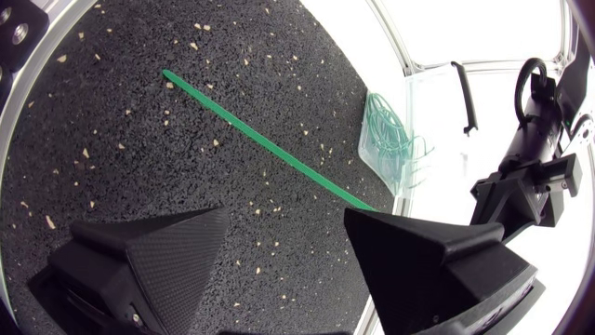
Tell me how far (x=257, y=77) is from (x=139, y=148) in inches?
4.66

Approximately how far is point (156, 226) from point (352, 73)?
33.6 centimetres

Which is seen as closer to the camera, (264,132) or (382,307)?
(382,307)

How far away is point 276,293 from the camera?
193mm

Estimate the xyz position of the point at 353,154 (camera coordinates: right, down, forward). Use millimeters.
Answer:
(96, -5, 303)

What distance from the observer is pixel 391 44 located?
566 millimetres

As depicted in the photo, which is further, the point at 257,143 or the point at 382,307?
the point at 257,143

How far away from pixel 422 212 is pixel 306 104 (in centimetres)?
49.5

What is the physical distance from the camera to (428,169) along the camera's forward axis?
260 millimetres

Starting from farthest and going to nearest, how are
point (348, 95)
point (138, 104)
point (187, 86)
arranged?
point (348, 95)
point (187, 86)
point (138, 104)

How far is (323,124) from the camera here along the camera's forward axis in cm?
25.1

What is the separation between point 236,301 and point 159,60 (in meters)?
0.211

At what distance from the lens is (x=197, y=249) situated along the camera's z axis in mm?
75

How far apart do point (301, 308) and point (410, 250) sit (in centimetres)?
23.9

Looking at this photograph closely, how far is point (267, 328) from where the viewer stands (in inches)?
7.12

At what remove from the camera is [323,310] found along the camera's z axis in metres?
0.254

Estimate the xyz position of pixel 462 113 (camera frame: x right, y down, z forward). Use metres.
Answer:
(0.206, -0.051, 0.185)

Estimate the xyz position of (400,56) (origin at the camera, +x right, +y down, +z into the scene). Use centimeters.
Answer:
(38.8, -35.1, 60.3)

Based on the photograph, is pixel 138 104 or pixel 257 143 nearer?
pixel 138 104

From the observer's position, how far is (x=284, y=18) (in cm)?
20.8

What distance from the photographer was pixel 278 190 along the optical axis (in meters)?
0.199

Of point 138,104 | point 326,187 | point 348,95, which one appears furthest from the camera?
point 348,95

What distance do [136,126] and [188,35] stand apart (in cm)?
8.1
